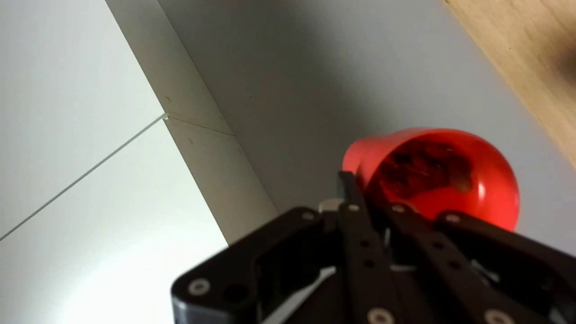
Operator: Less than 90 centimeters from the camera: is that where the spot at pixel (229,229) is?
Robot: Yes.
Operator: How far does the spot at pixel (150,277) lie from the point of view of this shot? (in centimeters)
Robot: About 69.2 centimeters.
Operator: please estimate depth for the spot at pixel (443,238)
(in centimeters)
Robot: About 10.2 centimeters.
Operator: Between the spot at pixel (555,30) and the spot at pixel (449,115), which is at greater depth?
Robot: The spot at pixel (449,115).
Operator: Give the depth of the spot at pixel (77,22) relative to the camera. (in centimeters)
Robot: About 79.5 centimeters.
